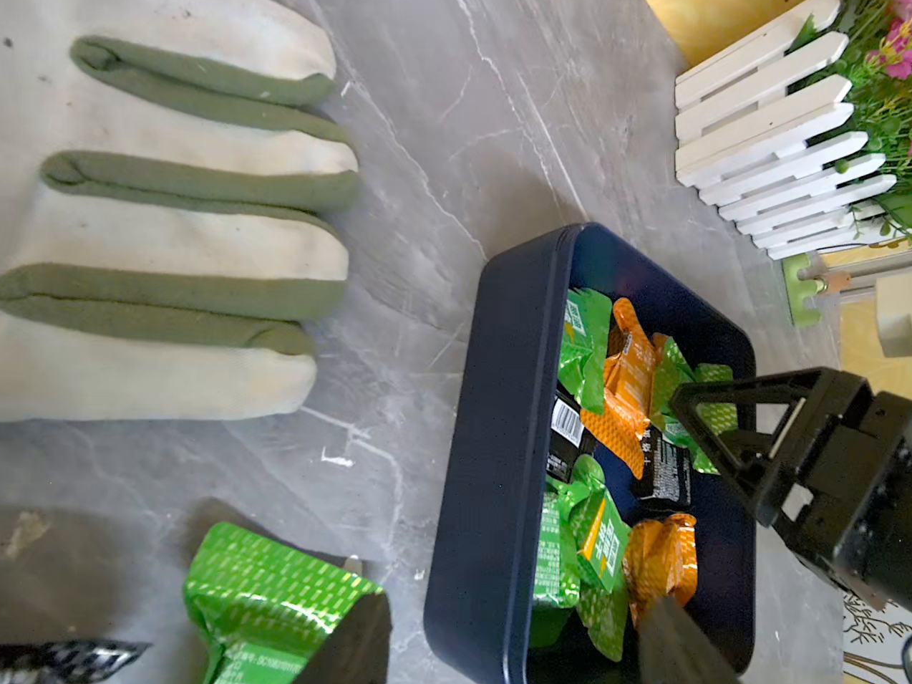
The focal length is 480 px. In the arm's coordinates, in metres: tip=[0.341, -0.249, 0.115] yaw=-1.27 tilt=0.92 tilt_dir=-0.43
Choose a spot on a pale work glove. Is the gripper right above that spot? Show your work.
Pale work glove: at (115, 195)
Spot straight below the gripper: (308, 537)
Gap right in the picture ≈ -0.067 m
Gap up in the picture ≈ 0.101 m
Picture right, in the arm's axes = (cos(yaw), sin(yaw)) = (cos(-1.27), sin(-1.27)) = (0.296, -0.955)
Picture up, in the arm's axes = (-sin(yaw), cos(yaw)) = (0.955, 0.296)
Move = gap right * picture right + gap up * picture up = -0.067 * (0.296, -0.955) + 0.101 * (0.955, 0.296) = (0.077, 0.094) m
New position = tip + move = (0.341, -0.249) + (0.077, 0.094) = (0.418, -0.155) m
Distance to move = sqrt(0.077^2 + 0.094^2) = 0.122 m
Lined up (within 0.02 m)? 0.122 >= 0.02, so no
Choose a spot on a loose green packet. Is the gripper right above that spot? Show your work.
Loose green packet: at (263, 604)
Spot straight below the gripper: (308, 537)
Gap right in the picture ≈ -0.016 m
Gap up in the picture ≈ -0.017 m
Picture right, in the arm's axes = (cos(yaw), sin(yaw)) = (cos(-1.27), sin(-1.27)) = (0.296, -0.955)
Picture up, in the arm's axes = (-sin(yaw), cos(yaw)) = (0.955, 0.296)
Move = gap right * picture right + gap up * picture up = -0.016 * (0.296, -0.955) + (-0.017) * (0.955, 0.296) = (-0.021, 0.010) m
New position = tip + move = (0.341, -0.249) + (-0.021, 0.010) = (0.320, -0.239) m
Distance to move = sqrt((-0.021)^2 + 0.010^2) = 0.023 m
Lined up (within 0.02 m)? 0.023 >= 0.02, so no
